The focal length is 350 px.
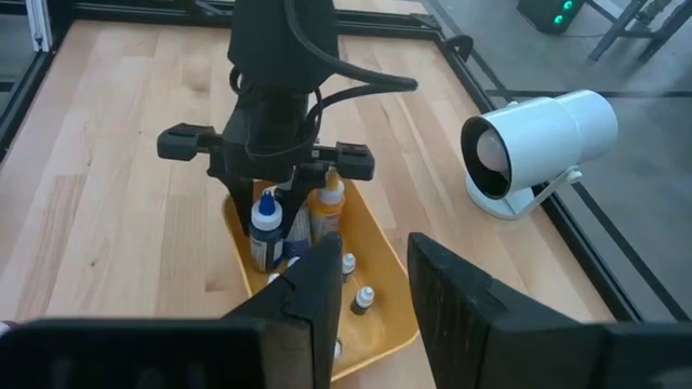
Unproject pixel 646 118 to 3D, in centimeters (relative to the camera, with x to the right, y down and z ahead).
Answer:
(204.0, -50.7, 237.0)

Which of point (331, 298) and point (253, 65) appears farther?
point (253, 65)

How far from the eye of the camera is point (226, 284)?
376 millimetres

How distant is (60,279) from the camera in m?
0.35

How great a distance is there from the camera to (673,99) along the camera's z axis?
258.6 cm

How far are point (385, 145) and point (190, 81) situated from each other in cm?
33.3

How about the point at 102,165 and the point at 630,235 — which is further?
the point at 630,235

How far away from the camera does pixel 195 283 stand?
0.37m

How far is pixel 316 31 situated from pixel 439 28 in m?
0.70

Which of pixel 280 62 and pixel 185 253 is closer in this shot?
pixel 280 62

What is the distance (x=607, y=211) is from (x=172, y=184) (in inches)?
78.83

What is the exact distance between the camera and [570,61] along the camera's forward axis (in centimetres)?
272.0

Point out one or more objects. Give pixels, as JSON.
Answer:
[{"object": "orange bottle", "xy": [331, 195]}]

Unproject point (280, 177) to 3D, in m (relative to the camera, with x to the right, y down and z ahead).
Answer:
(-0.049, -0.012, 0.270)

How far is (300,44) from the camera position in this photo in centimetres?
20.5

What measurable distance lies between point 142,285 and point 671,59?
165.66 inches

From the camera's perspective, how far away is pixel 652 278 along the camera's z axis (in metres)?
1.52

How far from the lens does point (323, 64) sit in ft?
0.71
